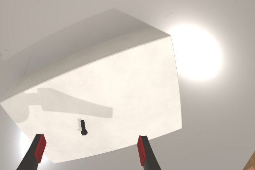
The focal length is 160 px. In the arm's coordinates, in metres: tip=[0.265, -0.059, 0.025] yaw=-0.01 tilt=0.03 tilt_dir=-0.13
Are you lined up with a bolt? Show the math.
Bolt: pixel (83, 128)
Where the gripper would land: (91, 118)
Gap right in the image ~ -0.008 m
Gap up in the image ~ -0.009 m
Image right, in the arm's axes = (cos(yaw), sin(yaw)) = (cos(-0.01), sin(-0.01)) = (1.000, -0.010)
Image up, in the arm's axes = (-sin(yaw), cos(yaw)) = (0.010, 1.000)
Move = gap right * image right + gap up * image up = -0.008 * (1.000, -0.010) + (-0.009) * (0.010, 1.000) = (-0.008, -0.009) m
Target = tip + move = (0.265, -0.059) + (-0.008, -0.009) = (0.257, -0.068) m
Length of the move = sqrt((-0.008)**2 + (-0.009)**2) = 0.012 m
Lined up (within 0.02 m)? 0.012 < 0.02, so yes
